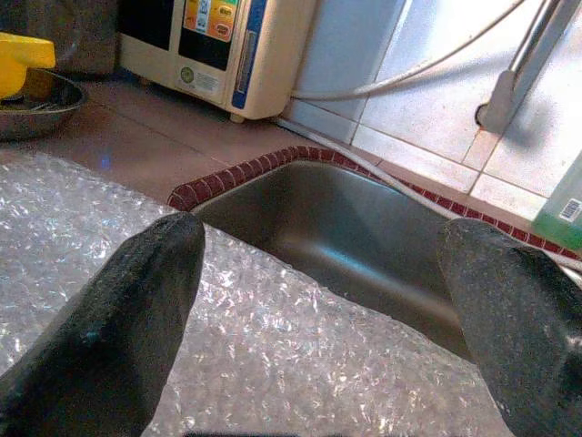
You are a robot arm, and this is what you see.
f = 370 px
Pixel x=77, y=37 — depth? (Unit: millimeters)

434 mm

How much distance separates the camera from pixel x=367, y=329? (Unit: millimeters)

150 mm

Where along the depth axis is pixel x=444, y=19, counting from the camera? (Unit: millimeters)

475 mm

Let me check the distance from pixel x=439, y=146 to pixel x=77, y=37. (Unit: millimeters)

489 mm

